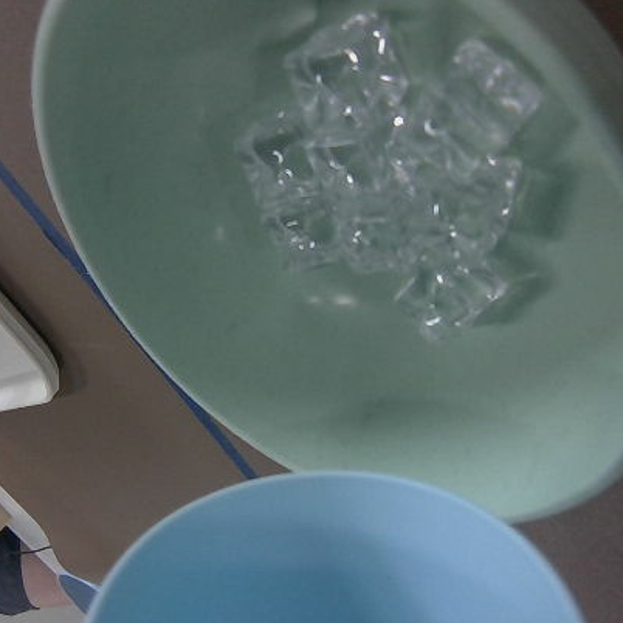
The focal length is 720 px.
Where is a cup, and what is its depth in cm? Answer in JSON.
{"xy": [338, 612], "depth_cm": 17.0}
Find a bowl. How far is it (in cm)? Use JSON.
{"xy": [168, 289], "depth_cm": 19.1}
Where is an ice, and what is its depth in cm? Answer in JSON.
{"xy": [400, 194], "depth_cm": 17.6}
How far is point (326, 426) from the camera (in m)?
0.195
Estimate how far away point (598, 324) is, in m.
0.161
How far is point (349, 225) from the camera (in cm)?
18.8
